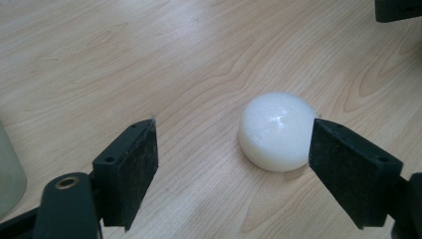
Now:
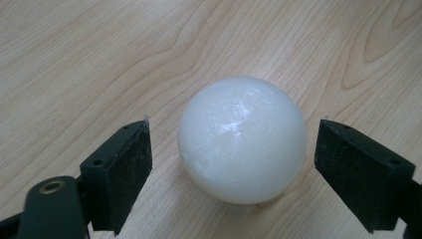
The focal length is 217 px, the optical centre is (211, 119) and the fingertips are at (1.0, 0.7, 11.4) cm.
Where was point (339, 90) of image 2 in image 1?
[342, 111]
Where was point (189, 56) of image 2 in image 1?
[240, 80]
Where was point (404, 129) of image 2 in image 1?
[386, 141]
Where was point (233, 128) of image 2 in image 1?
[277, 119]
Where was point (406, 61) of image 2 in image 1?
[388, 98]
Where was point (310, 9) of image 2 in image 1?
[322, 59]
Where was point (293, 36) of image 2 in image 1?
[310, 74]
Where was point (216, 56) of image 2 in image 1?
[258, 82]
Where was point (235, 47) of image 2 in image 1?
[271, 77]
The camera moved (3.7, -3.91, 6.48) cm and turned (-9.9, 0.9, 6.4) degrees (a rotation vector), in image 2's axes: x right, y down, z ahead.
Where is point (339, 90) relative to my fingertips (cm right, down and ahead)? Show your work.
In image 1: (342, 111)
Lens distortion: small
Without the rotation = (342, 111) rotated by (9.9, -0.9, -6.4) degrees = (337, 58)
Disparity in y = 58 - 90 = -32 px
Pixels from centre = 58 - 119 = -61 px
Depth = (focal length * move down - pixels from centre * move ahead) / disparity = (217 * (-3.91) - (-61) * 6.48) / (-32) = (-848.47 - (-395.28)) / (-32) = -453.19 / (-32) = 14.2 cm
Right of the camera ≈ 8.5 cm
Down from the camera ≈ -2.0 cm
From the fingertips = (right, down, depth) - fingertips = (8.5, -2.0, 14.2) - (1.0, 0.7, 11.4) = (7.5, -2.7, 2.8) cm
Between the fingers? no
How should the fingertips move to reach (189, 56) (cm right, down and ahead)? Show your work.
In image 1: (240, 80)
Lens distortion: small
Without the rotation = (240, 80) rotated by (9.9, -0.9, -6.4) degrees = (231, 37)
Disparity in x = 231 - 189 = 42 px
Pixels from centre = 231 - 211 = 20 px
Depth = (focal length * move right - pixels from centre * move ahead) / disparity = (217 * 3.7 - 20 * 6.48) / 42 = (802.9 - 129.6) / 42 = 673.3 / 42 = 16.0 cm
Right of the camera = (x - centre x) * depth / focal length = (189 - 211) * 16.0 / 217 = -1.6 cm
Down from the camera = (y - centre y) * depth / focal length = (56 - 119) * 16.0 / 217 = -4.6 cm
From the fingertips = (right, down, depth) - fingertips = (-1.6, -4.6, 16.0) - (1.0, 0.7, 11.4) = (-2.6, -5.3, 4.6) cm
Between the fingers? no
